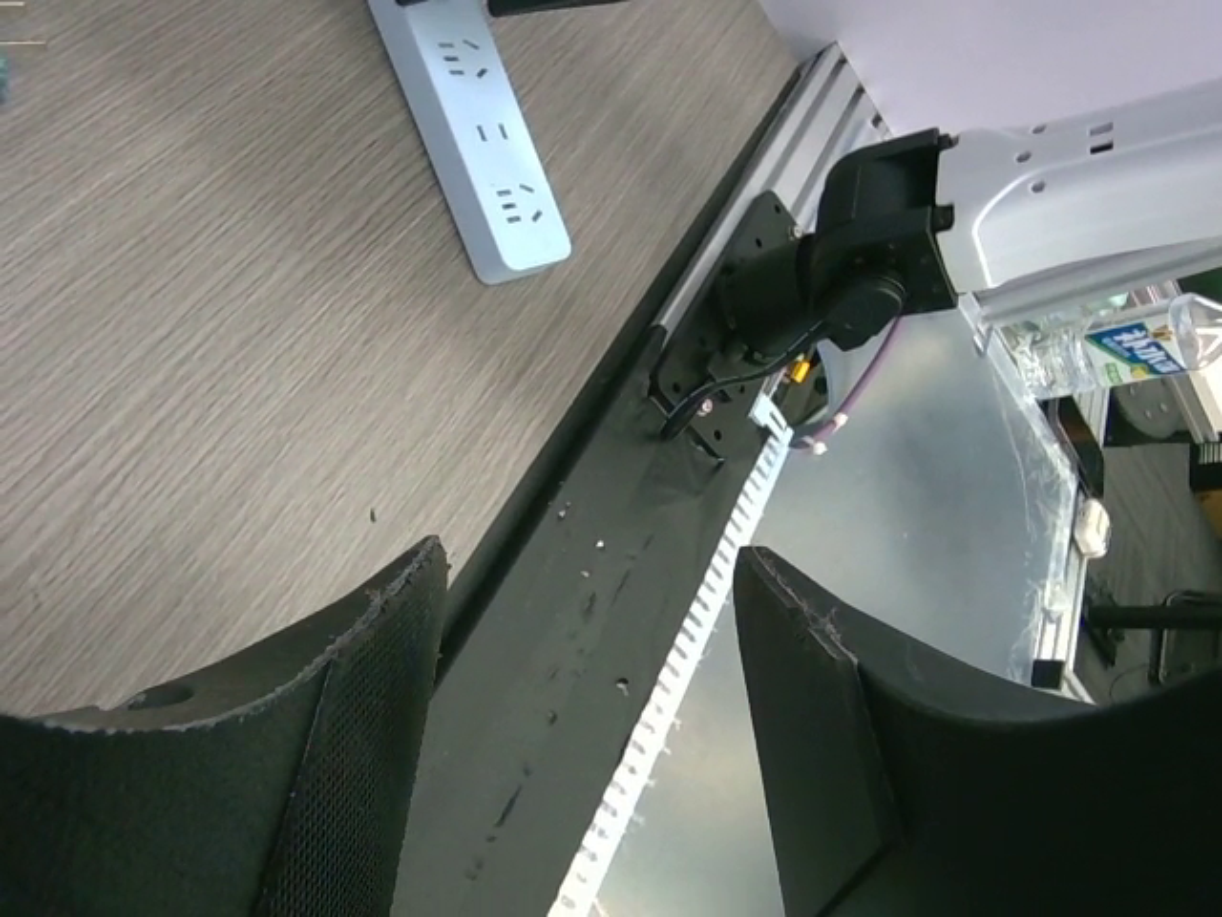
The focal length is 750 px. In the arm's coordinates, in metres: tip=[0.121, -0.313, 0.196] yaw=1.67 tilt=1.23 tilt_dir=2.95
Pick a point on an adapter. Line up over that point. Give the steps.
Adapter: at (447, 65)
Spot straight below the gripper: (302, 602)
Offset right in the image ≈ 0.029 m
Offset up in the image ≈ 0.236 m
Image right, in the arm's axes = (cos(yaw), sin(yaw)) = (cos(1.67), sin(1.67)) = (-0.099, 0.995)
Image up, in the arm's axes = (-sin(yaw), cos(yaw)) = (-0.995, -0.099)
Move = offset right × image right + offset up × image up = 0.029 × (-0.099, 0.995) + 0.236 × (-0.995, -0.099) = (-0.238, 0.005) m
Goal = tip + move = (0.121, -0.313) + (-0.238, 0.005) = (-0.117, -0.308) m
Distance to move = √((-0.238)² + 0.005²) = 0.238 m
Already lined up (within 0.02 m)? 0.238 ≥ 0.02, so no
